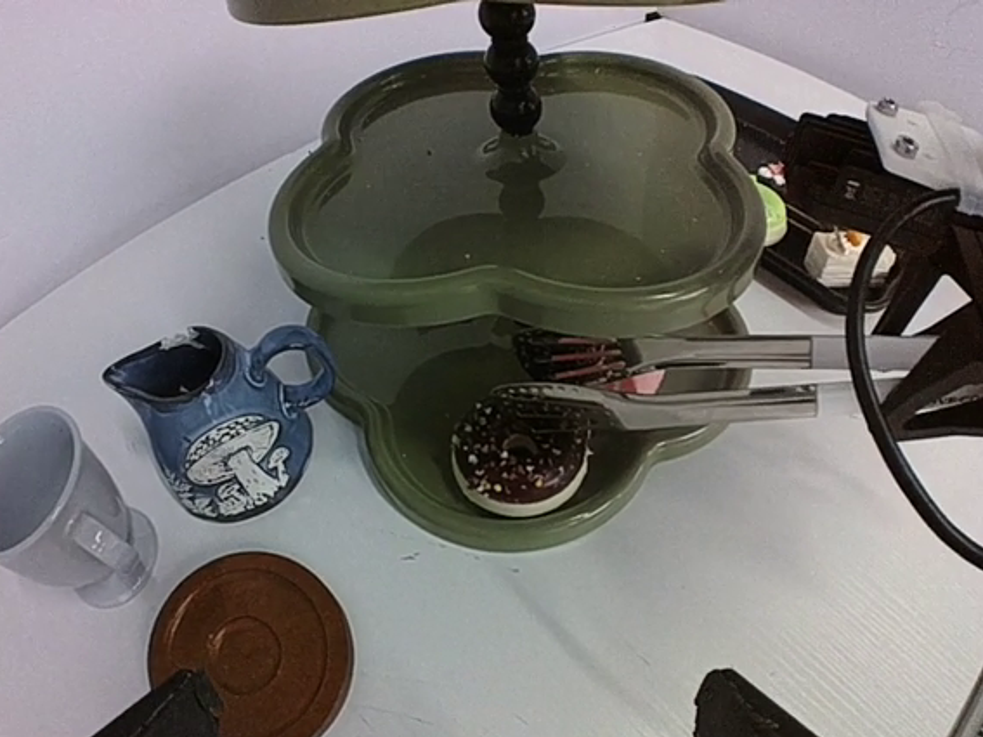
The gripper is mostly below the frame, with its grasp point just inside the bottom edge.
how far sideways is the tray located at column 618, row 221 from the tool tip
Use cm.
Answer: 6.6 cm to the right
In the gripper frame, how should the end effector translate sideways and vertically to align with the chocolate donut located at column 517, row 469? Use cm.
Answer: 2.8 cm to the right; 6.2 cm down
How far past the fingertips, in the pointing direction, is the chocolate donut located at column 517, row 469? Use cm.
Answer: 18.4 cm
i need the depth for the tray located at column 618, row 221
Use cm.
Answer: 23.2 cm
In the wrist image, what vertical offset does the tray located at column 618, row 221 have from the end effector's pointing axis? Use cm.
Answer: 5.8 cm up
